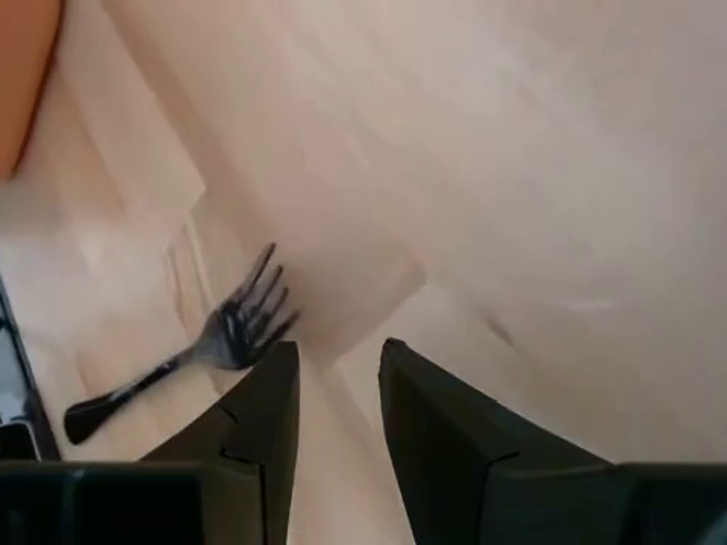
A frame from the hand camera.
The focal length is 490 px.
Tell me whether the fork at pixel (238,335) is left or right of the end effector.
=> Left
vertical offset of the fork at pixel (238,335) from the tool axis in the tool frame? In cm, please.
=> Down 2.2 centimetres
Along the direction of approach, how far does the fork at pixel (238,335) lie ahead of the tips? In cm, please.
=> Approx. 5.4 centimetres
